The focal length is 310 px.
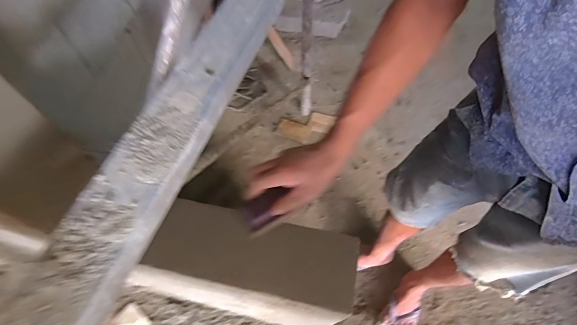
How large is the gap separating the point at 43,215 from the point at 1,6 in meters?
0.61

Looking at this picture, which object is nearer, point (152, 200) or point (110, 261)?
point (110, 261)

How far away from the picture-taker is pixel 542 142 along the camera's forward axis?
33.6cm

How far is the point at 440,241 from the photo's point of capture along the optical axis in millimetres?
1237

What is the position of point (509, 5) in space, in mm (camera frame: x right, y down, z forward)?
(174, -123, 247)

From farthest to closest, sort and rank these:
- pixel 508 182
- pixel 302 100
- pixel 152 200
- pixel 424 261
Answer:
pixel 302 100 → pixel 424 261 → pixel 508 182 → pixel 152 200

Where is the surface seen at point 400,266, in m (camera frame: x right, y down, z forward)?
(0.427, 0.395, 1.195)

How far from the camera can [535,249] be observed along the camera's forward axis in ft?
1.78

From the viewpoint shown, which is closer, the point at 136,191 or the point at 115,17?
the point at 136,191

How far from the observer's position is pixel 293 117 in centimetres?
156.2

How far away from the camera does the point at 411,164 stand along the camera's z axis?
2.445 feet

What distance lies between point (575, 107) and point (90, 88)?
1.16 meters

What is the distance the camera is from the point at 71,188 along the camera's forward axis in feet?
1.66

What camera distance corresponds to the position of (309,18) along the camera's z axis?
1160 millimetres

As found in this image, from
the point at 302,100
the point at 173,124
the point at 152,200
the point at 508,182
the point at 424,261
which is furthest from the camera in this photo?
the point at 302,100

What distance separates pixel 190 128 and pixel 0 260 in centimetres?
90.8

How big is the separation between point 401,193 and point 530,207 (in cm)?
33.6

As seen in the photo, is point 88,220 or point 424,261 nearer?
point 88,220

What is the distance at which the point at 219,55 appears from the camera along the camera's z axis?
0.42 m

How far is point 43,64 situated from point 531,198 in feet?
3.80

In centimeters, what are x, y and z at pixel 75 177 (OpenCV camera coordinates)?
(-34.7, 2.5, 51.2)

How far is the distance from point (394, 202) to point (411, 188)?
0.07 metres

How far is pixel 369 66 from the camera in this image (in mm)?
433
